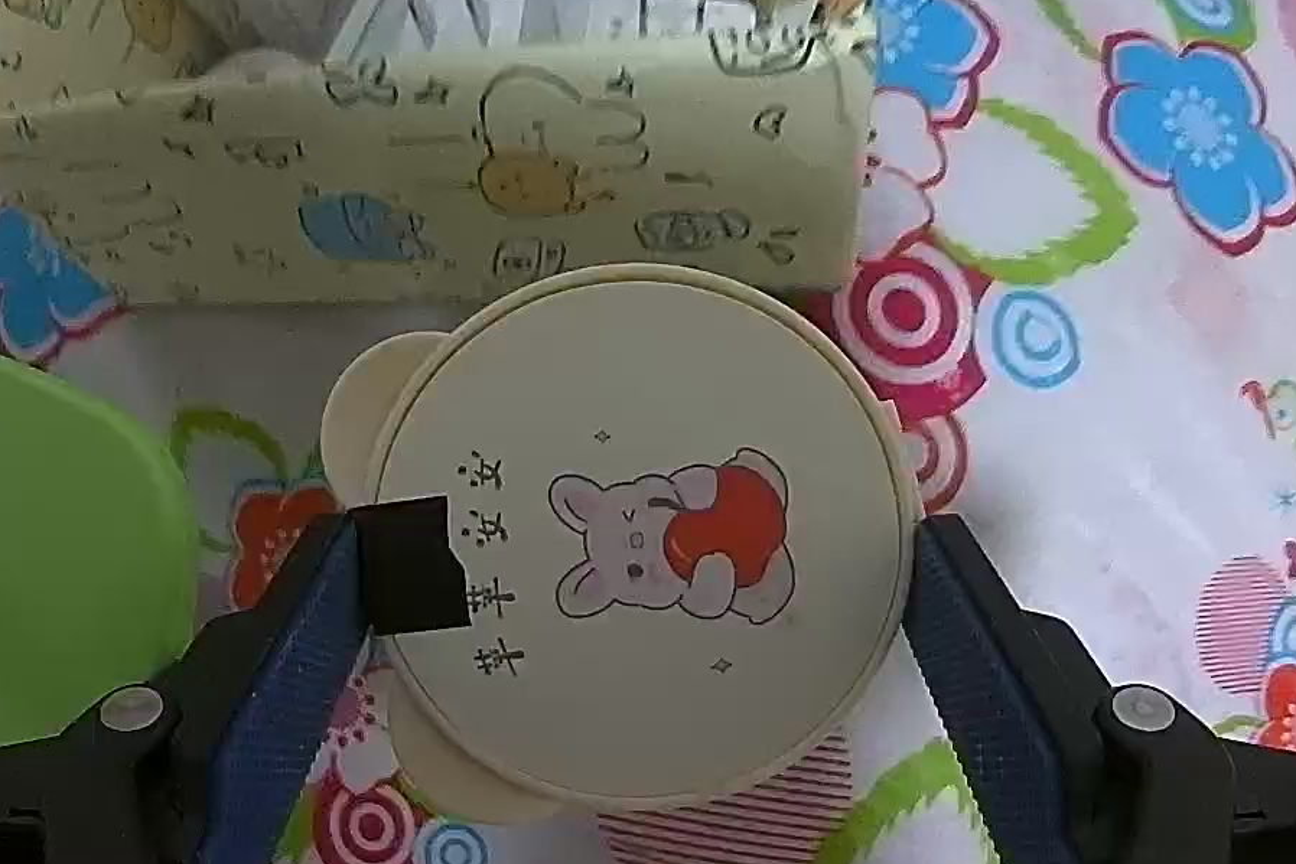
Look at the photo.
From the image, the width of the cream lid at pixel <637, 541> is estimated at 6 centimetres.
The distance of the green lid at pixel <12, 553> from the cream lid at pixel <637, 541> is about 10 centimetres.
